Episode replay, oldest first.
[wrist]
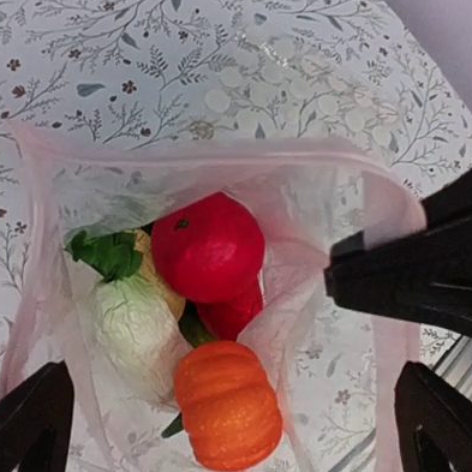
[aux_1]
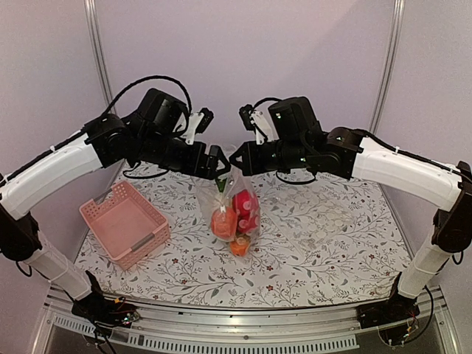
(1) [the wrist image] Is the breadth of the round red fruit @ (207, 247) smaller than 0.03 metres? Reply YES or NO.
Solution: NO
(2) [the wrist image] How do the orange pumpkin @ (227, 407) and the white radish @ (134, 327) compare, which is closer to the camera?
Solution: the orange pumpkin
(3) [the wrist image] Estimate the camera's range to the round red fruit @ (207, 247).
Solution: about 0.245 metres
